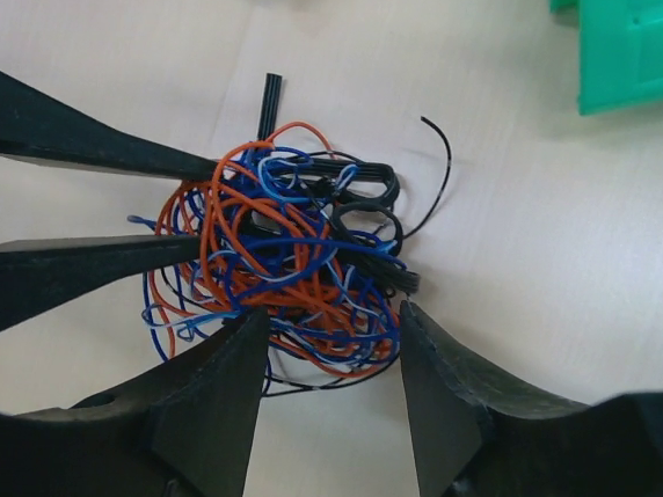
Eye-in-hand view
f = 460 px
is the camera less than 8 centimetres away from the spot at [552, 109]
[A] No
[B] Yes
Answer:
A
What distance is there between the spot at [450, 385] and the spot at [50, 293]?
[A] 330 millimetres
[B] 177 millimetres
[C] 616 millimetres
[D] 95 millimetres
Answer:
D
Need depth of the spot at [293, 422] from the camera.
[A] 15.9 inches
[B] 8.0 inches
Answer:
B
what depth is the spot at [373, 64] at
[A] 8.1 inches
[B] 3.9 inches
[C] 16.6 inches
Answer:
A
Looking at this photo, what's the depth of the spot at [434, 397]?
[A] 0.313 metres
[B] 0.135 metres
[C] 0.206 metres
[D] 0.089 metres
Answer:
D
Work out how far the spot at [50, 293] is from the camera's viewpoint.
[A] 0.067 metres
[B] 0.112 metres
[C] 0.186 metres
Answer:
B
